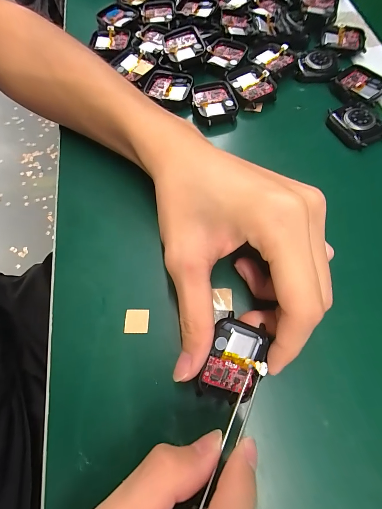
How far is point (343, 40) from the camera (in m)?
0.265
